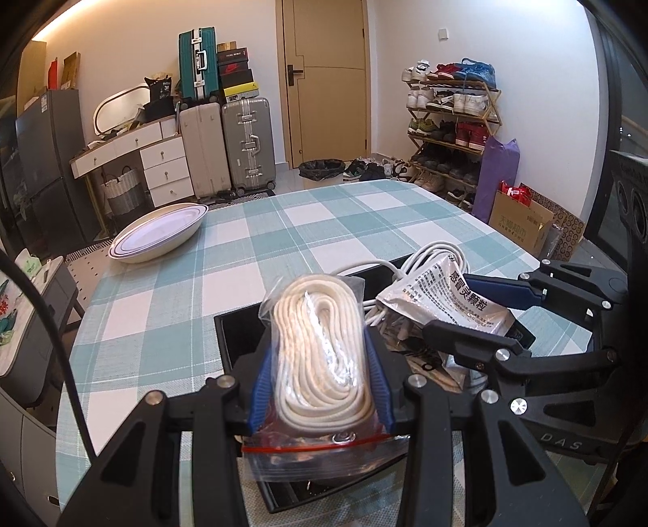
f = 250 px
Operator: How far does the camera sit from the spot at pixel (286, 232) in inches?
Robot: 15.2
Operator: So how far away from us is the spot at pixel (168, 243) in this picture in inches?
Robot: 12.8
Operator: For this photo, is the spot at pixel (483, 184) or the spot at pixel (376, 73) closer to the camera?
Robot: spot at pixel (483, 184)
Operator: Using depth, how far is the spot at pixel (282, 275) from the spot at pixel (168, 243) in inches?
Robot: 7.7
